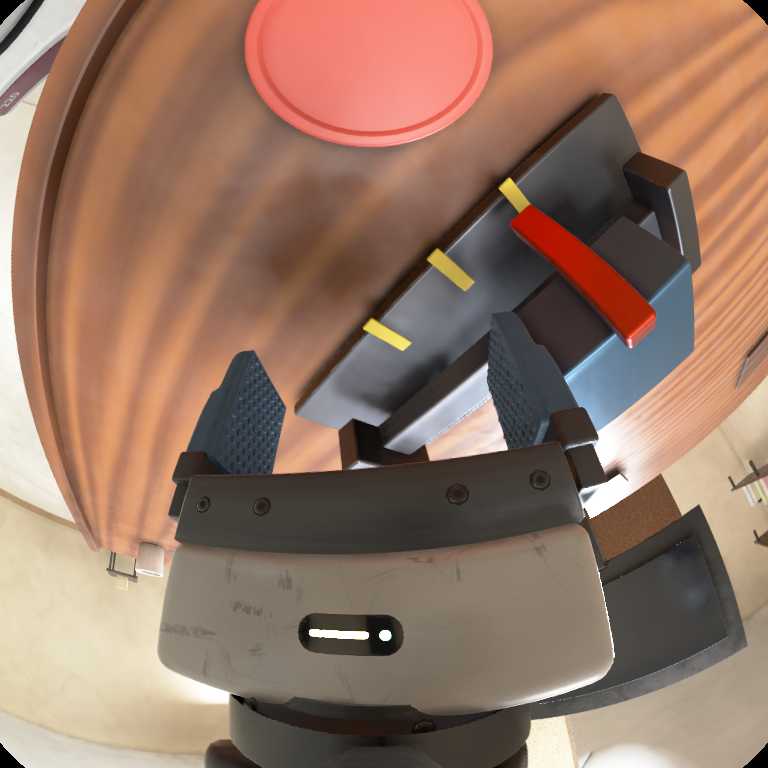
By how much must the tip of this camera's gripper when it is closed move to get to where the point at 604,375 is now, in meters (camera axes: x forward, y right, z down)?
(-0.027, 0.090, 0.004)

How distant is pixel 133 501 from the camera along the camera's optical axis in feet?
1.03

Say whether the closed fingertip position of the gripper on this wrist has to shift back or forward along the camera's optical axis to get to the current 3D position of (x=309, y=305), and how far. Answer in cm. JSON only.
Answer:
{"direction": "forward", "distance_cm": 3.9}

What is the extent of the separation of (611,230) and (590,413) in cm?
8.2

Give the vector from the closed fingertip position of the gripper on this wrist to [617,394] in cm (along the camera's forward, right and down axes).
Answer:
(-1.3, 11.0, 1.3)

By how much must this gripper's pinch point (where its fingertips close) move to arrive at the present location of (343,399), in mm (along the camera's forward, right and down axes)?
(78, -23, 18)

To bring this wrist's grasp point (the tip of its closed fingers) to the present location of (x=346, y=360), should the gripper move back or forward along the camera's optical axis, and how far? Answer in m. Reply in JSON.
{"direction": "forward", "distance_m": 0.054}

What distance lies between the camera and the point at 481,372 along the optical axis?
0.17 metres

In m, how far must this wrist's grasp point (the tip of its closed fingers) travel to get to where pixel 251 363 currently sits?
0.05

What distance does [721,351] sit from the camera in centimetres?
30.7

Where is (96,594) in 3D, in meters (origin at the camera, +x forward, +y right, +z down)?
(2.131, -3.590, 2.628)

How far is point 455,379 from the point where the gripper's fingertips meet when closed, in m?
0.06

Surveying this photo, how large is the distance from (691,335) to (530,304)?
0.09 meters

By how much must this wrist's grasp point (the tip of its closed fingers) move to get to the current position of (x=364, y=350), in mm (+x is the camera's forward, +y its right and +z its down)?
(51, -8, -11)

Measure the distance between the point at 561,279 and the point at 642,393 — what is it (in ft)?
0.25

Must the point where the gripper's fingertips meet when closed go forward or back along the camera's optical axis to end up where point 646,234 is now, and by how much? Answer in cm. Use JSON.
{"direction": "back", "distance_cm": 4.8}

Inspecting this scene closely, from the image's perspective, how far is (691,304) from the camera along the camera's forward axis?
0.08 metres

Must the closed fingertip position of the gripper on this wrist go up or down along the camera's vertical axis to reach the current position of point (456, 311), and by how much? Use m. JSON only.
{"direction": "up", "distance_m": 0.033}

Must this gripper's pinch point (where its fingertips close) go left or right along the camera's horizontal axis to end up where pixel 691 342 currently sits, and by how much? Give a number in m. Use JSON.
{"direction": "right", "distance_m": 0.153}

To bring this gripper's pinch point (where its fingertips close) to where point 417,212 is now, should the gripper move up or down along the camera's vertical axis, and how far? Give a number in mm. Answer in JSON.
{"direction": "up", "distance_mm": 77}
